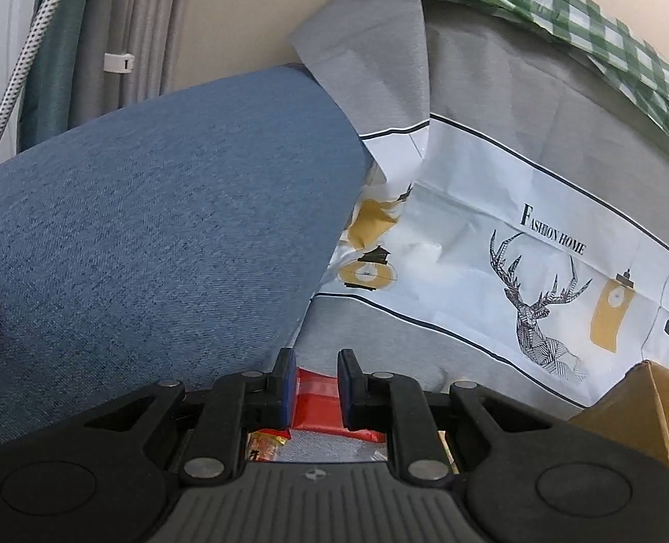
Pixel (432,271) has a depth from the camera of 17.7 in.
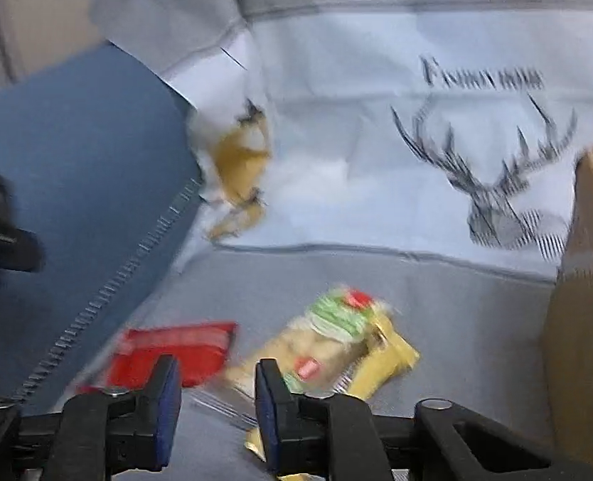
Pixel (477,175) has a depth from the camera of 19.5 in.
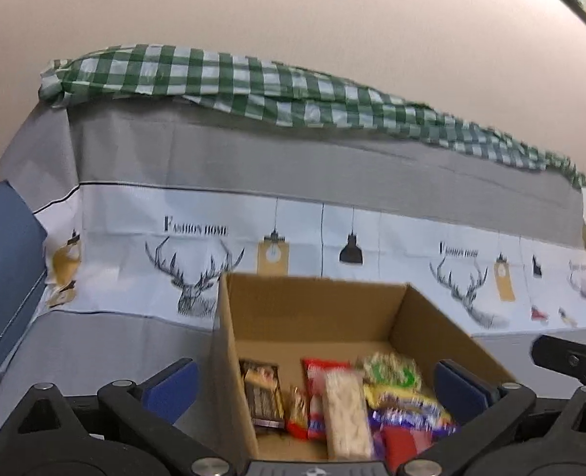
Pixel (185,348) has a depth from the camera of 18.1 in.
